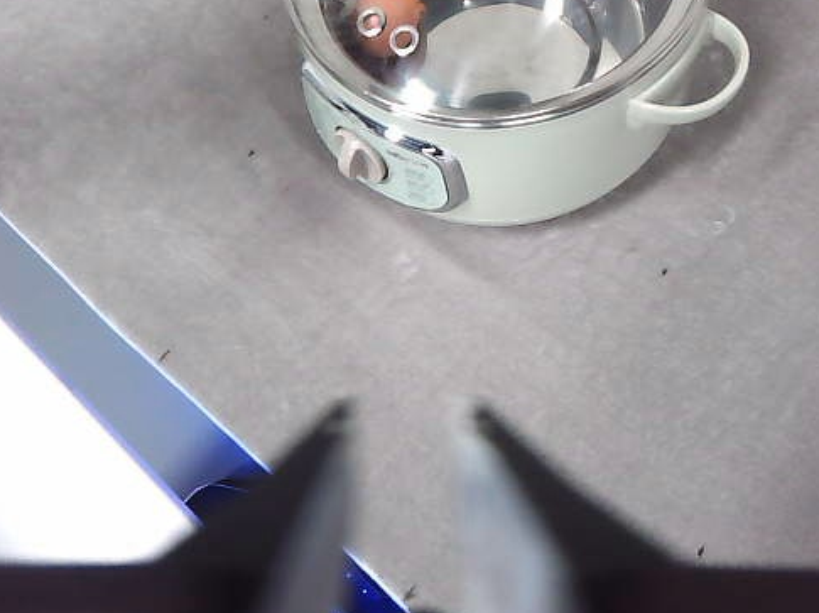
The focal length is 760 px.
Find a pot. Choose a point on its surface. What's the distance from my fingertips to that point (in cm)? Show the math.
Where the fingertips would meet: at (409, 416), depth ≈ 13.4 cm
Pot: at (515, 154), depth ≈ 40.4 cm
Ahead = object depth - fingertip depth = 40.4 - 13.4 = 27.0 cm
Right of the fingertips ≈ 5.6 cm
Down from the fingertips ≈ -8.7 cm
Straight-line distance = √(ahead² + right² + down²) = √(27.0² + 5.6² + (-8.7)²) = 28.9 cm
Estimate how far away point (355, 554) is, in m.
0.44
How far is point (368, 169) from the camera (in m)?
0.45
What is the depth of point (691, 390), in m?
0.45
